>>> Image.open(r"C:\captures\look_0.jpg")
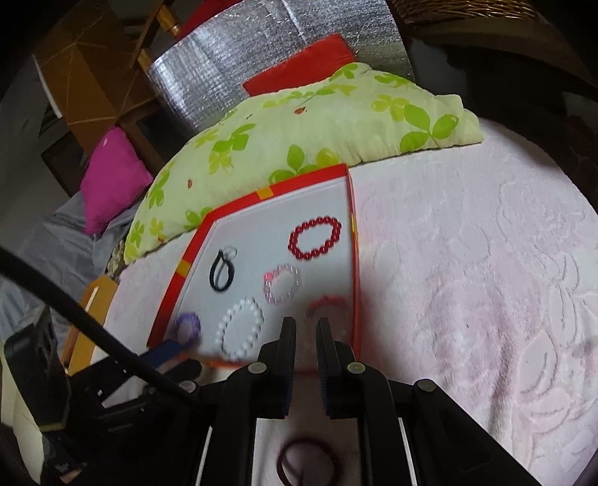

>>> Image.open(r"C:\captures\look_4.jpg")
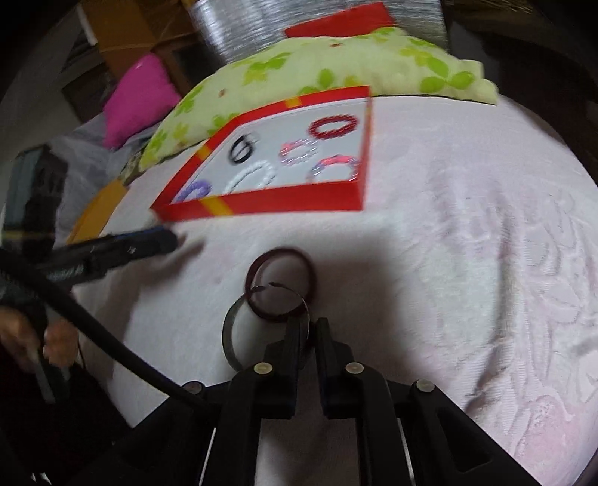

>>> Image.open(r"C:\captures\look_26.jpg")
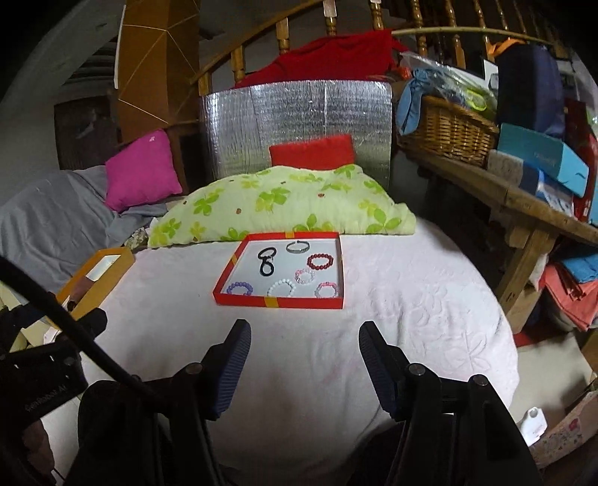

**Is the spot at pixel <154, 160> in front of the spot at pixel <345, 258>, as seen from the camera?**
no

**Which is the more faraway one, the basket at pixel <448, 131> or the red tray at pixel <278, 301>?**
basket

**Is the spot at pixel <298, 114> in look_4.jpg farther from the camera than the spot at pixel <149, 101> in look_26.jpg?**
no

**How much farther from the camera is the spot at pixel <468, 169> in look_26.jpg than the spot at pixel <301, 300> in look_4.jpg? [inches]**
12.7

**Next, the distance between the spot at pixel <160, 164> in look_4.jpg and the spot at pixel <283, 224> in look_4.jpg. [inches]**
21.7

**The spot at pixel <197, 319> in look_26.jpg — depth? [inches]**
16.9

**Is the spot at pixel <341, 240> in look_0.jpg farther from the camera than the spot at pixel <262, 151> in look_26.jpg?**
no

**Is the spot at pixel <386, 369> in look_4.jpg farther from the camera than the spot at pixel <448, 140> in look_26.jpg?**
no

